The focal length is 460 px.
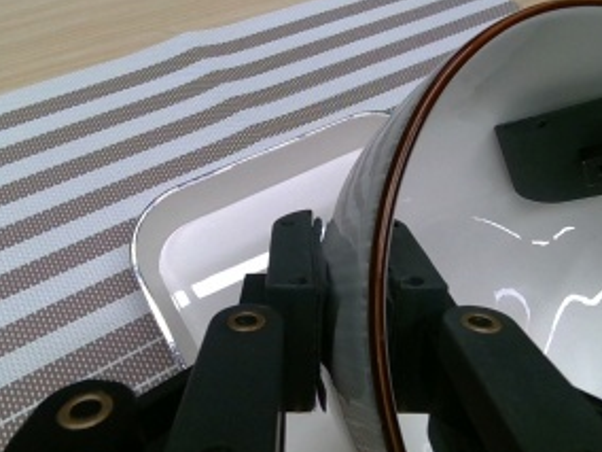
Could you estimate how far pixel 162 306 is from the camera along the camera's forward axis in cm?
17.5

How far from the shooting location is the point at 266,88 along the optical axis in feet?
0.86

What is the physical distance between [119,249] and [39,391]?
6.3 centimetres

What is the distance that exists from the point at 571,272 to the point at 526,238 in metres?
0.02

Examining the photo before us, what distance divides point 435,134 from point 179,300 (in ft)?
0.41

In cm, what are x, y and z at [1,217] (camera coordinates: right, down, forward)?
(-13.3, -0.4, 20.2)

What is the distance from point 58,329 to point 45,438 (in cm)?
14.3

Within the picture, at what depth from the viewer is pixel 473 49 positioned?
8.2cm

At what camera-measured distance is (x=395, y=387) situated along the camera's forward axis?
0.249ft

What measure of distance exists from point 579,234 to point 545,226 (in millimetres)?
11

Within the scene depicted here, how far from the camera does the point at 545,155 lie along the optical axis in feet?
0.33

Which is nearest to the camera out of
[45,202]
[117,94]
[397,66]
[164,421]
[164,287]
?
[164,421]

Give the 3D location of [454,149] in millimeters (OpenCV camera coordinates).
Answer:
(38, -19, 114)

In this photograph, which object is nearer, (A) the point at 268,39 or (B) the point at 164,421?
(B) the point at 164,421

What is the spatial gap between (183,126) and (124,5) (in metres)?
0.11

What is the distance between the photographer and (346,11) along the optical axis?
1.008 ft

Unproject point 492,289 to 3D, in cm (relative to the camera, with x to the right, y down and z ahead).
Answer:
(5.9, 2.0, 14.1)

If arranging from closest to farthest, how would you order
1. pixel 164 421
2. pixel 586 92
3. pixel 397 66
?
pixel 164 421, pixel 586 92, pixel 397 66

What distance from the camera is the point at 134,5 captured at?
0.957ft

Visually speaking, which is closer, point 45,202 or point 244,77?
point 45,202

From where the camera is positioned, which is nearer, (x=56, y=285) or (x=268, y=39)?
(x=56, y=285)

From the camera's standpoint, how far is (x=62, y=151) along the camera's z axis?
225 millimetres

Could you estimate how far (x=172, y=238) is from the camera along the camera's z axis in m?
0.20
